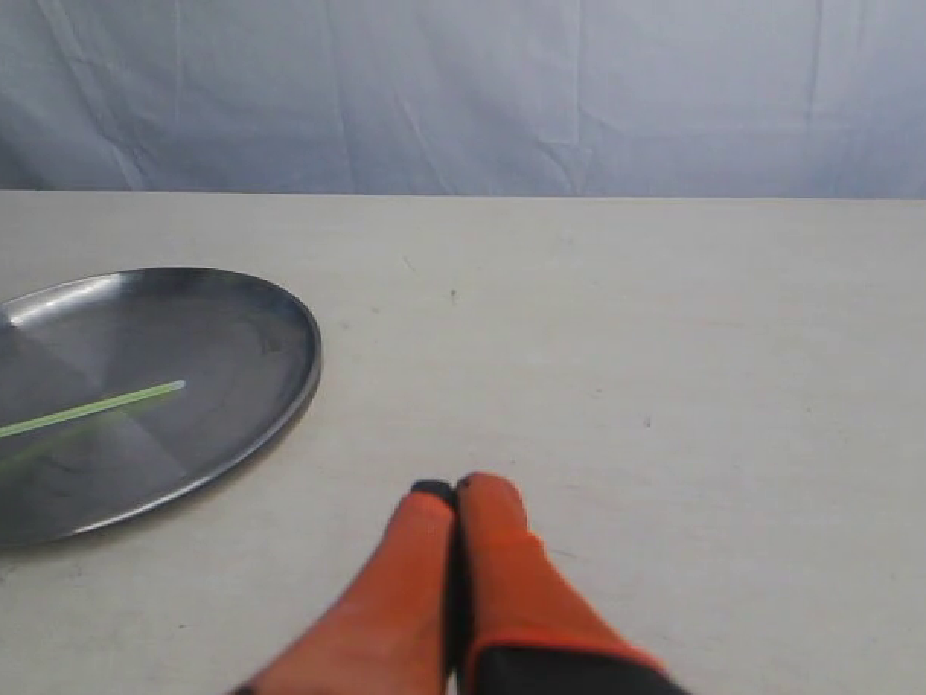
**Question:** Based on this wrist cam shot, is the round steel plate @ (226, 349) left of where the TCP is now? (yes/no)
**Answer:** yes

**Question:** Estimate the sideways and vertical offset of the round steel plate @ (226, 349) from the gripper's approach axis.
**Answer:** Left: 143 millimeters, down: 104 millimeters.

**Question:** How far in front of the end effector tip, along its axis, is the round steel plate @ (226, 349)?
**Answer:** Roughly 344 millimeters.

